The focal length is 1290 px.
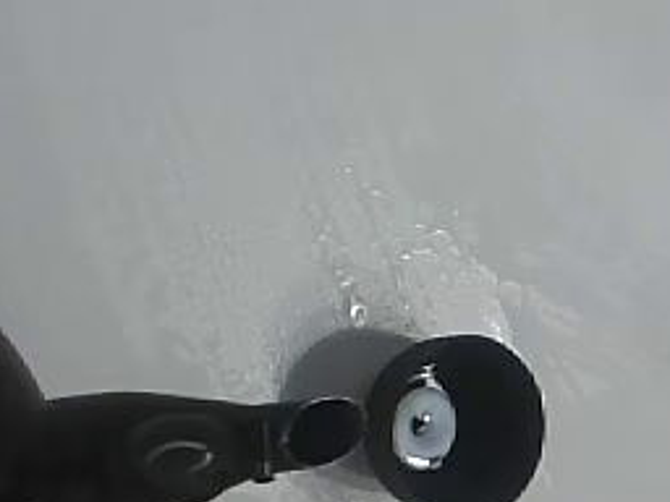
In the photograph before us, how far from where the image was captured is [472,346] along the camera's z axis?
36.6 centimetres

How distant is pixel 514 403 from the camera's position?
1.214ft

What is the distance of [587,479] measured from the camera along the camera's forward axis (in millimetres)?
405

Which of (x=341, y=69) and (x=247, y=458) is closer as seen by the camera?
(x=247, y=458)

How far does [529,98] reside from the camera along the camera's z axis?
402mm

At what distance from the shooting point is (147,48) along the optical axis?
348 millimetres

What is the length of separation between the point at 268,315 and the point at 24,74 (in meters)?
0.087

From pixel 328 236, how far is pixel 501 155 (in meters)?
0.065

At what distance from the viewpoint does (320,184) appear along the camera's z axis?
0.368 m

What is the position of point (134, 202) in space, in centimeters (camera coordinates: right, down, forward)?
(-5.1, -1.2, 34.4)

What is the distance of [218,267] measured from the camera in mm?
353

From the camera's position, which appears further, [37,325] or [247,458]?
[37,325]

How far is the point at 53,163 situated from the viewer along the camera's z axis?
13.20 inches

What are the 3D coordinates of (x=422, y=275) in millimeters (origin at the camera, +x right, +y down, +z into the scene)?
(26, 7, 381)

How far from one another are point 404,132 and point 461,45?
34 mm

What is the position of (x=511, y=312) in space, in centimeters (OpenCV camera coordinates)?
(5.4, 1.9, 39.5)

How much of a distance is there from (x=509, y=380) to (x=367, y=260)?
0.054 meters

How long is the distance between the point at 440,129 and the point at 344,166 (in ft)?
0.114

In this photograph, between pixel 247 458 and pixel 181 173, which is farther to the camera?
pixel 181 173

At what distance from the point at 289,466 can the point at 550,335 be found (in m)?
0.148

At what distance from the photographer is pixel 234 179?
357mm
